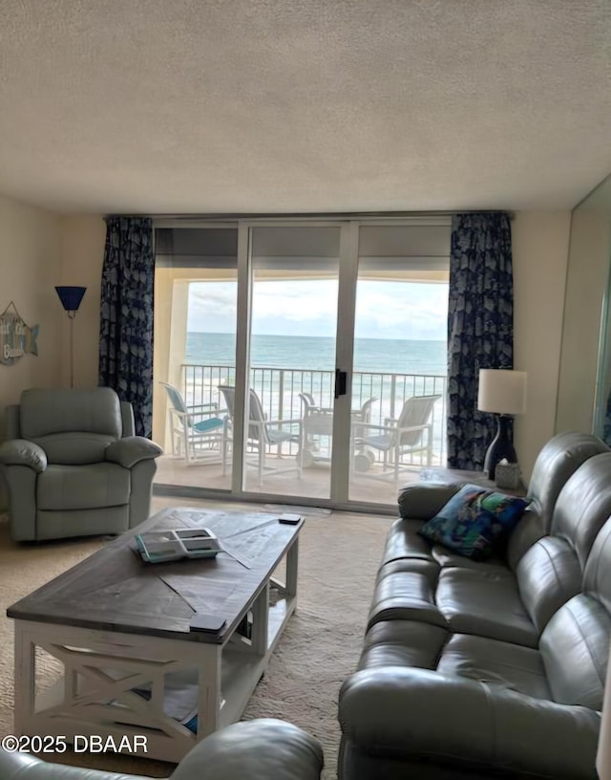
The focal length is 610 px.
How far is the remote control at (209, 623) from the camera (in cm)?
188.5
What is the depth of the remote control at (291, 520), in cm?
297.3
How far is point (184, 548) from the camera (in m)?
2.484
